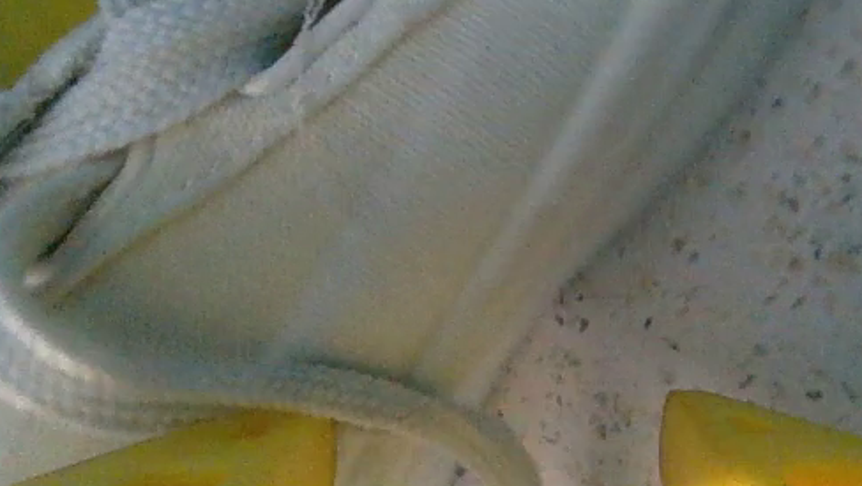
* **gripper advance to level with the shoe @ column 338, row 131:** 1 cm.
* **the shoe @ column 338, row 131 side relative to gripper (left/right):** Left.
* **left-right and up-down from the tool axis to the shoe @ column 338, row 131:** Left: 2 cm / up: 4 cm.
